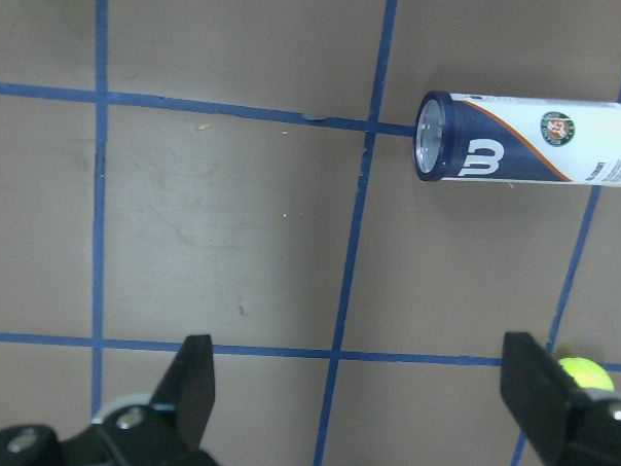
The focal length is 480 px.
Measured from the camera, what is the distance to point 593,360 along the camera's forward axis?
539mm

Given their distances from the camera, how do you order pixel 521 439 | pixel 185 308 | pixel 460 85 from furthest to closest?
pixel 521 439, pixel 185 308, pixel 460 85

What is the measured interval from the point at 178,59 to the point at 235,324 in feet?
0.83

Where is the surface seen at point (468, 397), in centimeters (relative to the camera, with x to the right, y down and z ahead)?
(17.7, 18.5, 53.7)

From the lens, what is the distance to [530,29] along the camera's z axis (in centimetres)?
42.7

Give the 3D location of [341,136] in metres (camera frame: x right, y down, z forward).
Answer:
(0.029, -0.089, 0.439)

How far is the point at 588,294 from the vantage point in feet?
1.68

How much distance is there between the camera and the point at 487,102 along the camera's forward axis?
38.7 cm

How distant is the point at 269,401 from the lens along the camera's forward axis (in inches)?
20.17

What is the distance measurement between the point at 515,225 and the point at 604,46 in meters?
0.18

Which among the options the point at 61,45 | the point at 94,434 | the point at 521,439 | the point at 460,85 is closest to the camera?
the point at 94,434

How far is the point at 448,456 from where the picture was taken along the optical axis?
1.832ft

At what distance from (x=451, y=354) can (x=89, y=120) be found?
0.42 meters

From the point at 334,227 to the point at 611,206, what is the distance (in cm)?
28.7

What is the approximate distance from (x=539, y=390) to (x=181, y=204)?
37.5 centimetres

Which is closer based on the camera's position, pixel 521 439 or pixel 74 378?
pixel 74 378

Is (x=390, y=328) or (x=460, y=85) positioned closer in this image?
(x=460, y=85)

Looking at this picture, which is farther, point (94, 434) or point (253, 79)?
point (253, 79)

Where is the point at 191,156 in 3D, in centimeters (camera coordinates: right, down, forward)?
(-10.6, -6.8, 43.1)

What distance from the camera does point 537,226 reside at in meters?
0.48

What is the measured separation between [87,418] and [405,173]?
40.4cm

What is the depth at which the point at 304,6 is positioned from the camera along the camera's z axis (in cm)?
40.4

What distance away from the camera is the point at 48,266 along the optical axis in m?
0.45
